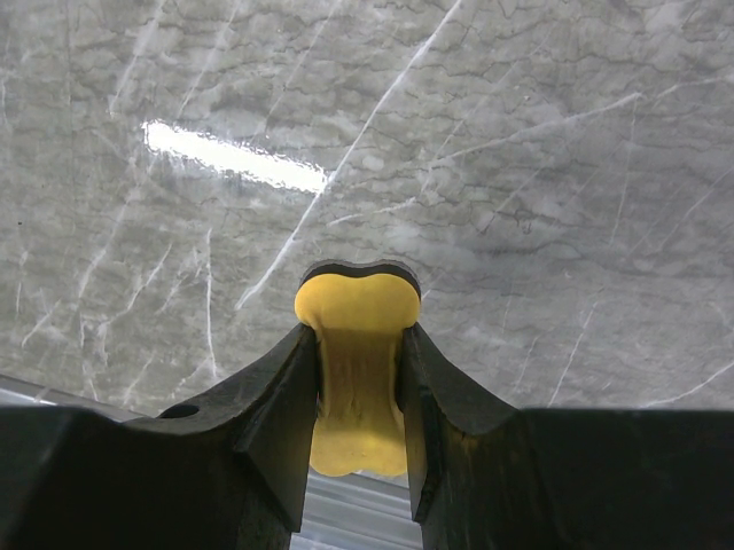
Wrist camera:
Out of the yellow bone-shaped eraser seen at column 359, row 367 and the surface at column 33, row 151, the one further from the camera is the surface at column 33, row 151.
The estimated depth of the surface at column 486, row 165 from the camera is 8 inches.
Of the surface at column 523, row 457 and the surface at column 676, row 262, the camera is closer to the surface at column 523, row 457.
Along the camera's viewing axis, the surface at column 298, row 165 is 9 inches out.
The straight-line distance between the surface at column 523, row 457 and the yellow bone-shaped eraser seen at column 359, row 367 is 4 inches.
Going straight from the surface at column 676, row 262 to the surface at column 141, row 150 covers 11 inches.
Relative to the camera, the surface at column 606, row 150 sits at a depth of 8 inches.
